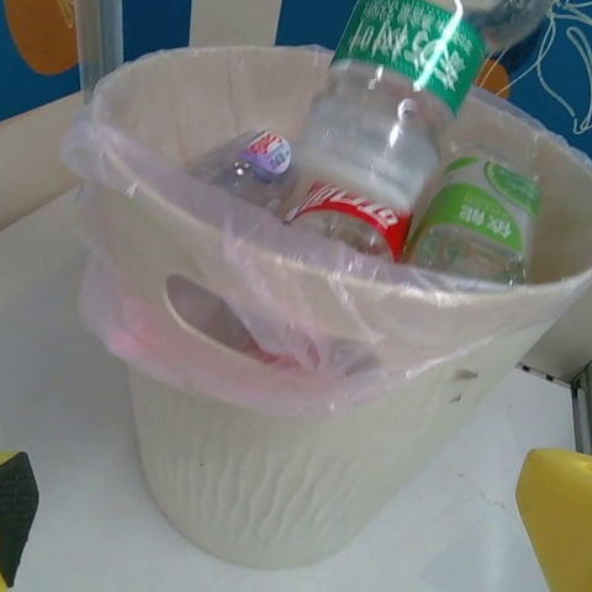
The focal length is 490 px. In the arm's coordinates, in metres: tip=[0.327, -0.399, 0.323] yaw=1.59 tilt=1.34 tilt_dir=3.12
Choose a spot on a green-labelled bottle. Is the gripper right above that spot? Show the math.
Green-labelled bottle: pixel (406, 69)
Where the gripper would land: below the image
Gap right in the image ≈ 0.058 m
Gap up in the image ≈ 0.185 m
Image right, in the arm's axes = (cos(yaw), sin(yaw)) = (cos(1.59), sin(1.59)) = (-0.019, 1.000)
Image up, in the arm's axes = (-sin(yaw), cos(yaw)) = (-1.000, -0.019)
Move = gap right × image right + gap up × image up = 0.058 × (-0.019, 1.000) + 0.185 × (-1.000, -0.019) = (-0.186, 0.054) m
New position = tip + move = (0.327, -0.399) + (-0.186, 0.054) = (0.141, -0.345) m
Distance to move = √((-0.186)² + 0.054²) = 0.194 m
Lined up (within 0.02 m)? 0.194 ≥ 0.02, so no
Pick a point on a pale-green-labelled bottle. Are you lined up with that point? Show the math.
Pale-green-labelled bottle: pixel (477, 216)
Where the gripper would land: below the image
Gap right in the image ≈ 0.106 m
Gap up in the image ≈ 0.159 m
Image right, in the arm's axes = (cos(yaw), sin(yaw)) = (cos(1.59), sin(1.59)) = (-0.019, 1.000)
Image up, in the arm's axes = (-sin(yaw), cos(yaw)) = (-1.000, -0.019)
Move = gap right × image right + gap up × image up = 0.106 × (-0.019, 1.000) + 0.159 × (-1.000, -0.019) = (-0.161, 0.103) m
New position = tip + move = (0.327, -0.399) + (-0.161, 0.103) = (0.166, -0.296) m
Distance to move = √((-0.161)² + 0.103²) = 0.191 m
Lined up (within 0.02 m)? 0.191 ≥ 0.02, so no
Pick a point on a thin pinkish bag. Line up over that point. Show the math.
Thin pinkish bag: pixel (181, 248)
Where the gripper would land: below the image
Gap right in the image ≈ -0.029 m
Gap up in the image ≈ 0.091 m
Image right, in the arm's axes = (cos(yaw), sin(yaw)) = (cos(1.59), sin(1.59)) = (-0.019, 1.000)
Image up, in the arm's axes = (-sin(yaw), cos(yaw)) = (-1.000, -0.019)
Move = gap right × image right + gap up × image up = -0.029 × (-0.019, 1.000) + 0.091 × (-1.000, -0.019) = (-0.090, -0.031) m
New position = tip + move = (0.327, -0.399) + (-0.090, -0.031) = (0.237, -0.430) m
Distance to move = √((-0.090)² + (-0.031)²) = 0.095 m
Lined up before the move (within 0.02 m)? 0.095 ≥ 0.02, so no
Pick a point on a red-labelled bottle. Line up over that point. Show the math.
Red-labelled bottle: pixel (347, 211)
Where the gripper would land: below the image
Gap right in the image ≈ 0.041 m
Gap up in the image ≈ 0.156 m
Image right, in the arm's axes = (cos(yaw), sin(yaw)) = (cos(1.59), sin(1.59)) = (-0.019, 1.000)
Image up, in the arm's axes = (-sin(yaw), cos(yaw)) = (-1.000, -0.019)
Move = gap right × image right + gap up × image up = 0.041 × (-0.019, 1.000) + 0.156 × (-1.000, -0.019) = (-0.157, 0.038) m
New position = tip + move = (0.327, -0.399) + (-0.157, 0.038) = (0.170, -0.361) m
Distance to move = √((-0.157)² + 0.038²) = 0.162 m
Lined up before the move (within 0.02 m)? 0.162 ≥ 0.02, so no
